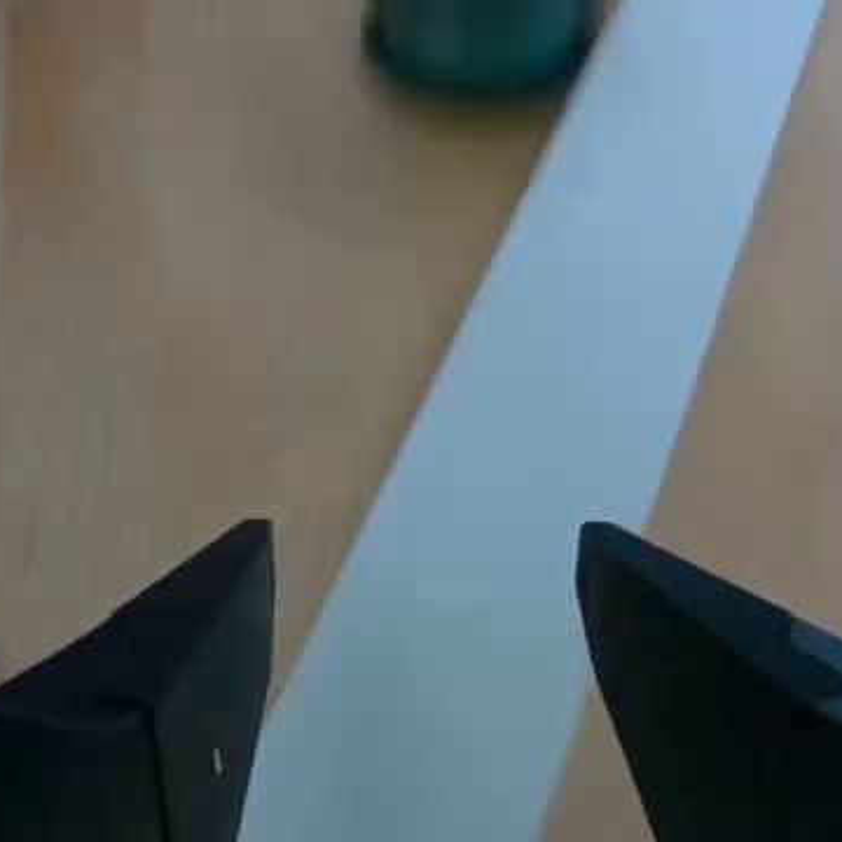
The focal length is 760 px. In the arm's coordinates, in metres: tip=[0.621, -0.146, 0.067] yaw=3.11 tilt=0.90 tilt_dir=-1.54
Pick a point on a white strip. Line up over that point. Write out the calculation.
White strip: pixel (426, 714)
Spot straight below the gripper: (419, 653)
Error right in the picture ≈ 0.000 m
Error up in the picture ≈ -0.012 m
Picture right, in the arm's axes = (cos(yaw), sin(yaw)) = (cos(3.11), sin(3.11)) = (-1.000, 0.032)
Picture up, in the arm's axes = (-sin(yaw), cos(yaw)) = (-0.032, -1.000)
Move = error right * picture right + error up * picture up = 0.000 * (-1.000, 0.032) + (-0.012) * (-0.032, -1.000) = (0.000, 0.012) m
New position = tip + move = (0.621, -0.146) + (0.000, 0.012) = (0.621, -0.134) m
Distance to move = sqrt(0.000^2 + 0.012^2) = 0.012 m
Lined up to begin with (within 0.02 m)? 0.012 < 0.02, so yes
